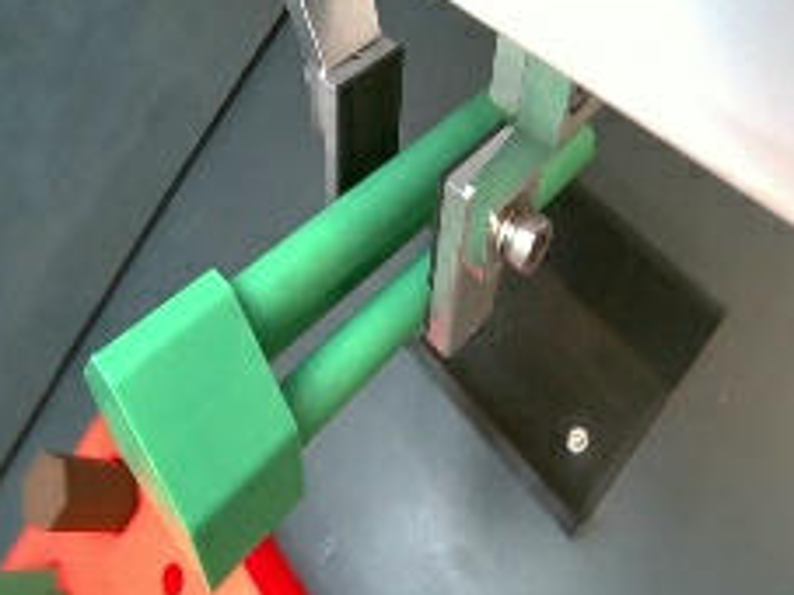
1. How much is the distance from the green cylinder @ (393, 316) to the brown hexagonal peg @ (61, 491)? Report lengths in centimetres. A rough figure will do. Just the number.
22
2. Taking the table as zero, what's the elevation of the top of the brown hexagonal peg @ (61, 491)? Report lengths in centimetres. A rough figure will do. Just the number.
10
